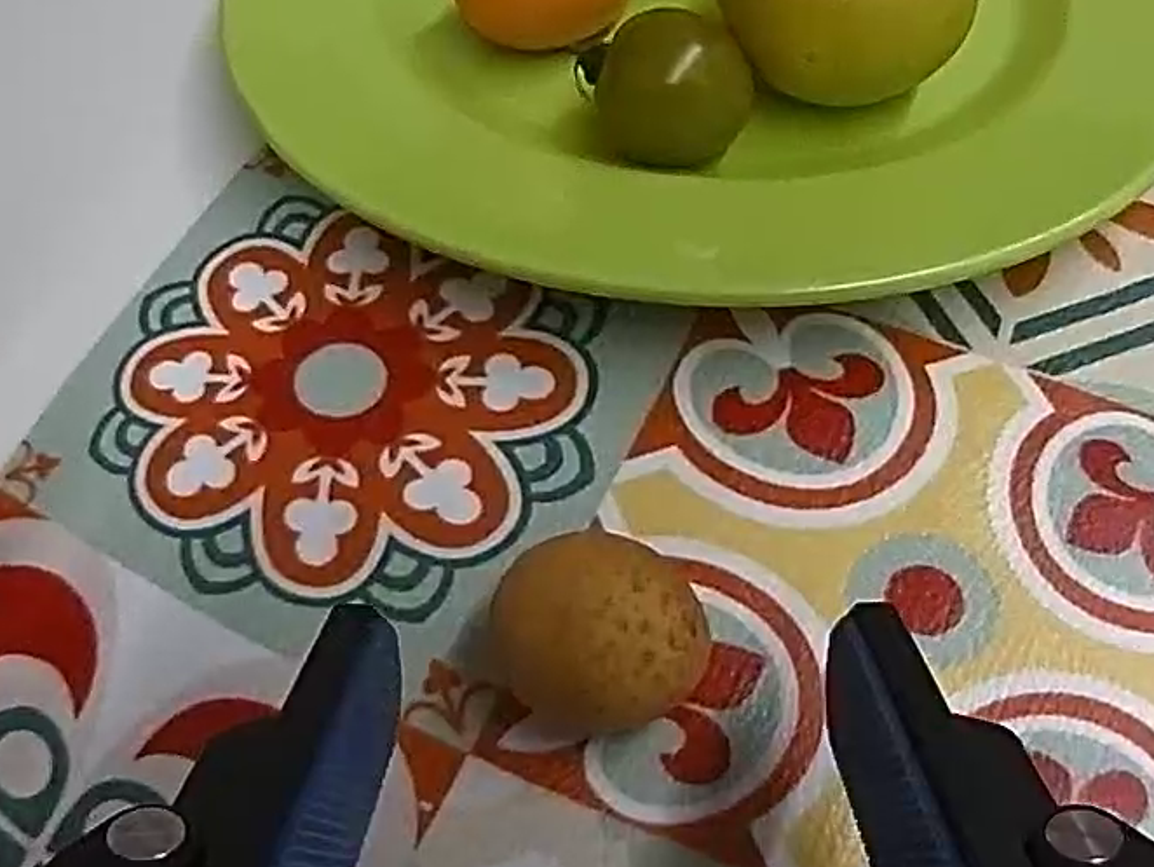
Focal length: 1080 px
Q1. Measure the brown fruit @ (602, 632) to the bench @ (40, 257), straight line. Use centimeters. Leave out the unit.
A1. 14.6

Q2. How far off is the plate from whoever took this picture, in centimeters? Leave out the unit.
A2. 19.6

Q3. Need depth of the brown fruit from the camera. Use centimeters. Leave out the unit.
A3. 12.4

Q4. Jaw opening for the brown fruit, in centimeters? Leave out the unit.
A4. 2.7

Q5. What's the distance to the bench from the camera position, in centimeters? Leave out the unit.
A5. 19.8

